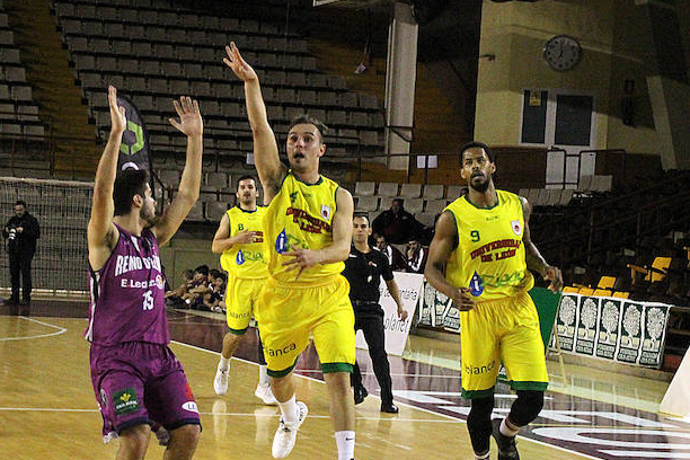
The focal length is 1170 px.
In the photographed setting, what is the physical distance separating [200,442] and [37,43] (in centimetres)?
2263

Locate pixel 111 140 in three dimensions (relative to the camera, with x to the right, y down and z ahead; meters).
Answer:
(-1.05, -0.40, 5.21)

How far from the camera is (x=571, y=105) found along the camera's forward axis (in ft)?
88.6

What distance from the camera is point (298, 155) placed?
649 cm

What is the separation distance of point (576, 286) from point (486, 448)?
10789mm

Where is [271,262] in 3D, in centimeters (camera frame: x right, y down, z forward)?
(-43, 19, 673)

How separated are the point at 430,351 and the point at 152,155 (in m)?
10.8

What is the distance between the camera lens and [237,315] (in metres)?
10.7

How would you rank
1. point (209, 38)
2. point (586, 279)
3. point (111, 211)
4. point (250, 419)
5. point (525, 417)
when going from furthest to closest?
point (209, 38)
point (586, 279)
point (250, 419)
point (525, 417)
point (111, 211)

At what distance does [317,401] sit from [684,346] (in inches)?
252

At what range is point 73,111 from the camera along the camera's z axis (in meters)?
27.1

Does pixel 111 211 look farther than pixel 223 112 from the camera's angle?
No

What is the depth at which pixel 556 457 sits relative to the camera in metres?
8.95

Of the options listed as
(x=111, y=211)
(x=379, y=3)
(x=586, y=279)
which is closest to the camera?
(x=111, y=211)

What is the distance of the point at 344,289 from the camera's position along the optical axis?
22.4 ft

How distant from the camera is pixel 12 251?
2084 cm

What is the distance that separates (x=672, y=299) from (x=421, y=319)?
14.6 ft

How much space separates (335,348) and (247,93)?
151 centimetres

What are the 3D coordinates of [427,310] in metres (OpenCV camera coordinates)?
(1.32, 1.28, 18.65)

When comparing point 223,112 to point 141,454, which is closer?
point 141,454

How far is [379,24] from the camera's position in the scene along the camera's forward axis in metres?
33.7

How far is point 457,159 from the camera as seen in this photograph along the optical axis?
27.7 meters

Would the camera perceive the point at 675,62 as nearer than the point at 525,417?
No
